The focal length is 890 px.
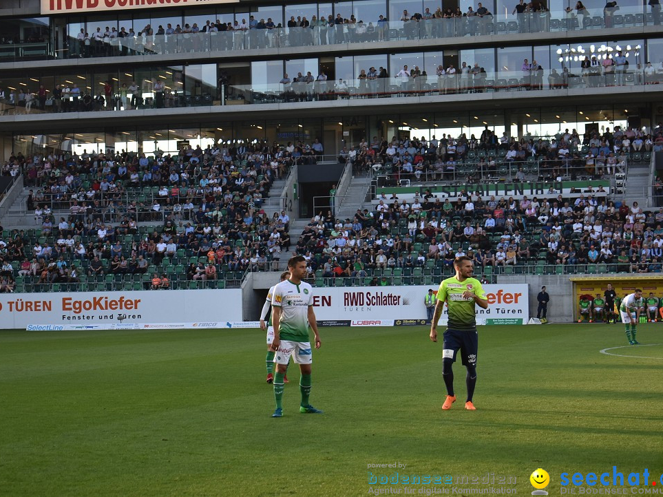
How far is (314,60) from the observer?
186 feet

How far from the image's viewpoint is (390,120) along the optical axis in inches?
2264

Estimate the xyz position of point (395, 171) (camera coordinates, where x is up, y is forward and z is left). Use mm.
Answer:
(4418, 50967, -3650)

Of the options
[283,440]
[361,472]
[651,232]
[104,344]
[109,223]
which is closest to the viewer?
[361,472]

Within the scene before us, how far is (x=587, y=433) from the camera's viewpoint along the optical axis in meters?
10.1

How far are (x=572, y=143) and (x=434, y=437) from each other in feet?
141

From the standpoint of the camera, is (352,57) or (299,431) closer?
(299,431)

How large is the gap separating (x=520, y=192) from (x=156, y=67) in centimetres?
2582

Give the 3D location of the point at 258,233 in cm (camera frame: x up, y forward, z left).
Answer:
(80, 4601, 377)

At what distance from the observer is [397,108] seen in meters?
55.2

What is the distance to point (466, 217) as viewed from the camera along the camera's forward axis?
1727 inches

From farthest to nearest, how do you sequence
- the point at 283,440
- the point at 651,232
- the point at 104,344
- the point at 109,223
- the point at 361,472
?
the point at 109,223
the point at 651,232
the point at 104,344
the point at 283,440
the point at 361,472

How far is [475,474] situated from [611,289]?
30.5 meters

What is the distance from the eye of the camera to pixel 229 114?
187 feet

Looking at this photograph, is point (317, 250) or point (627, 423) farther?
point (317, 250)

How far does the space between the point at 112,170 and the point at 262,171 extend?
1004 cm

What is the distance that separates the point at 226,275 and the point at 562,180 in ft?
60.8

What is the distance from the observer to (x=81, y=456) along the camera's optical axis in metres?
9.47

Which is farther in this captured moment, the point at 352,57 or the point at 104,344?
the point at 352,57

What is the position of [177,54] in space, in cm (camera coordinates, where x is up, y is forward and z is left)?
(1248, 5714, 990)

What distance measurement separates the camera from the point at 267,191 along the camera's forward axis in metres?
51.2

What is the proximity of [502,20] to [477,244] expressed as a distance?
60.8 feet

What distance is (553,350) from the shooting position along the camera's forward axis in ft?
74.6
